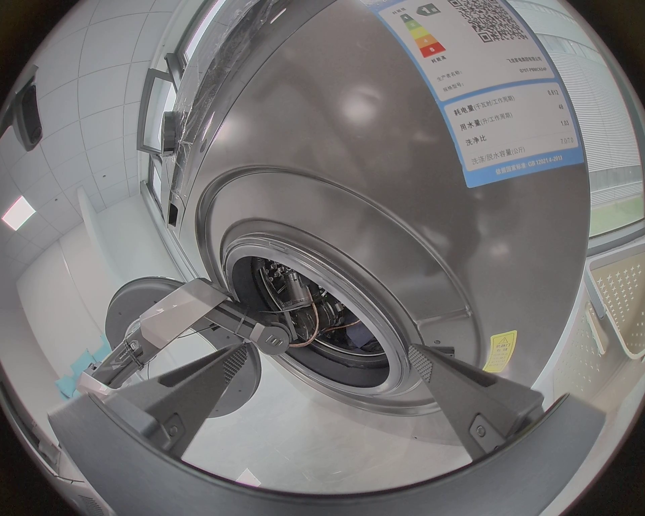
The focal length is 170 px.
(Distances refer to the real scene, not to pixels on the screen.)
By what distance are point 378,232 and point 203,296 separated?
0.881 ft

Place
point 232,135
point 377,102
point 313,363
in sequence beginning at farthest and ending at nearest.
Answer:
point 313,363
point 232,135
point 377,102

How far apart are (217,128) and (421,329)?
0.236 m

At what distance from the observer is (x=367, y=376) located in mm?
271

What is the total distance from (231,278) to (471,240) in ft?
0.994

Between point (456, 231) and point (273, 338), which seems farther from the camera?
point (273, 338)

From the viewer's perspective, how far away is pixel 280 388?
26.99 inches

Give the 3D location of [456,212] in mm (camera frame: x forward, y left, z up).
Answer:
(68, -62, 21)

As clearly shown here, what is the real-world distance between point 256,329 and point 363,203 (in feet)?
0.814

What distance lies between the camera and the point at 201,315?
22.3 centimetres

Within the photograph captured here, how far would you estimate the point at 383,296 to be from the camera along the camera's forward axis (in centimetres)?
13.0

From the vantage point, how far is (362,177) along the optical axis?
8.5cm

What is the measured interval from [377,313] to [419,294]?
4.1cm

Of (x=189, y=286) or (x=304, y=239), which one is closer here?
(x=304, y=239)

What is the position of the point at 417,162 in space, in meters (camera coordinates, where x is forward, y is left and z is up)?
(0.067, -0.042, 0.043)

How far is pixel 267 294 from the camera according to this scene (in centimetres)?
37.3

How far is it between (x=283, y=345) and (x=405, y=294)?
0.234m

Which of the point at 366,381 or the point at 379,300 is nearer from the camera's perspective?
the point at 379,300

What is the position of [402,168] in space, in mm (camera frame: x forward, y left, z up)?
(72, -37, 42)

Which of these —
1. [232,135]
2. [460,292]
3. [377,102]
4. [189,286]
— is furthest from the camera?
[189,286]

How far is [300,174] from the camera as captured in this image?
0.341ft

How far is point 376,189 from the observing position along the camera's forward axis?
85 millimetres

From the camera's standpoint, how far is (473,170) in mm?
55
